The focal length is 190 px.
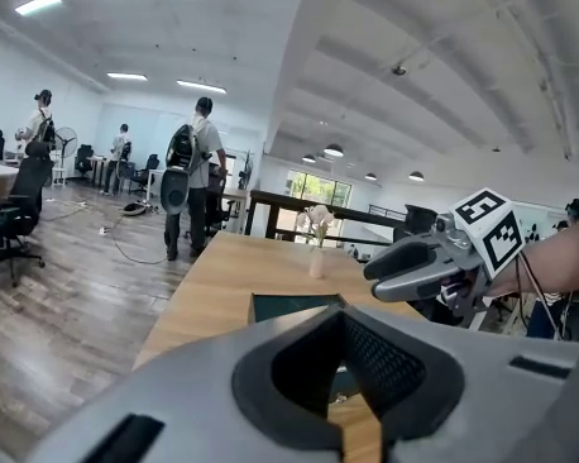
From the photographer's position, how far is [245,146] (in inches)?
220.43

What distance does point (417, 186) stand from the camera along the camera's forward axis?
5102 millimetres

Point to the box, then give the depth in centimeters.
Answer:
(288, 305), 46.1 centimeters

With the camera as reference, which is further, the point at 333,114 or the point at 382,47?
the point at 333,114

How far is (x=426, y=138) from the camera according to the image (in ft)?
14.291

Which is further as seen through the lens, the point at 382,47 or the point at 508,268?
the point at 382,47

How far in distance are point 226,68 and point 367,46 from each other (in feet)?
11.173

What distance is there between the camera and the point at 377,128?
484.5 cm

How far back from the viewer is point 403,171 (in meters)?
5.298

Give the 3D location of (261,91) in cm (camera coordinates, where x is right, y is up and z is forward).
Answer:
(-94.3, 374.1, 451.5)

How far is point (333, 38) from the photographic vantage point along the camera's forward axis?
2.251m

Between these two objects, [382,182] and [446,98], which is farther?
[382,182]

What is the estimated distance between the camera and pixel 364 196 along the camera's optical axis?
568.6 centimetres

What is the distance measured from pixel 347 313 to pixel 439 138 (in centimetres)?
648.6

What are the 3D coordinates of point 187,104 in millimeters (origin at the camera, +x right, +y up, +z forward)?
(-2972, 3358, 4526)

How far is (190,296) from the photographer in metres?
0.523

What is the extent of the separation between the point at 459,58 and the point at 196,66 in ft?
18.830

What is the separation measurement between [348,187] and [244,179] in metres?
3.231
